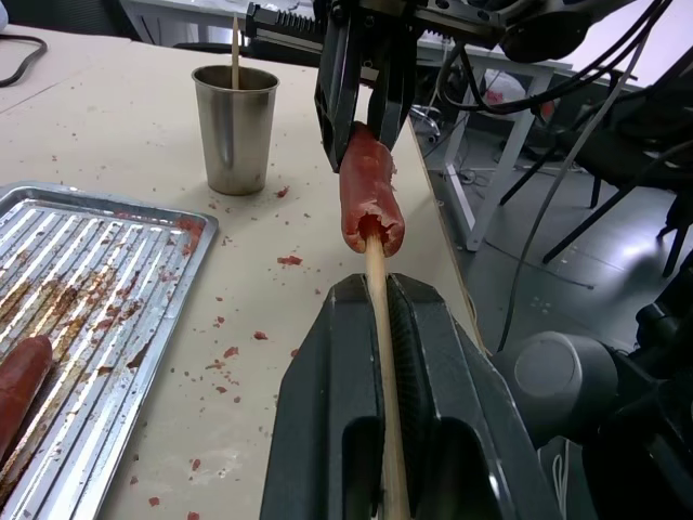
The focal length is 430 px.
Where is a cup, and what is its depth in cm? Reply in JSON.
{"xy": [234, 116], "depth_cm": 30.0}
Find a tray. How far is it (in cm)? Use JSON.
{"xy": [100, 268], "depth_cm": 24.1}
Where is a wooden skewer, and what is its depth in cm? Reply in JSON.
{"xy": [395, 501], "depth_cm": 6.5}
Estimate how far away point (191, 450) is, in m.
0.172
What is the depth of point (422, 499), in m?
0.063
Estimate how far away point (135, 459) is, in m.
0.166
